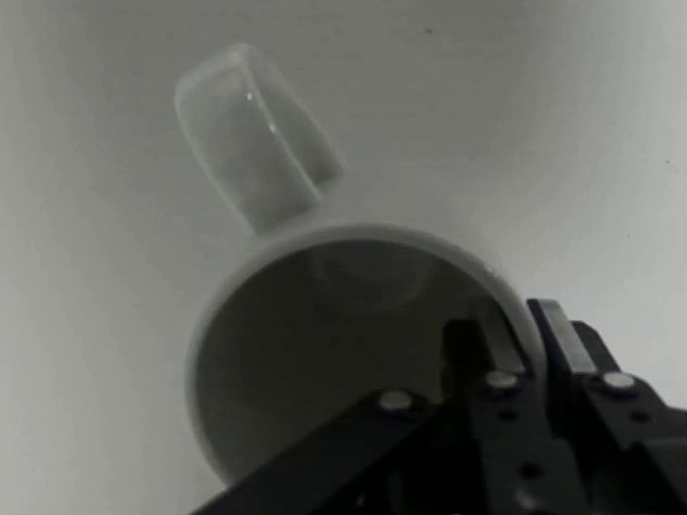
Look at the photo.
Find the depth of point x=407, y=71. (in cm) 30.5 centimeters
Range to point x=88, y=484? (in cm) 31.8 centimeters
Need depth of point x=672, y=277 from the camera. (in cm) 36.3 centimeters
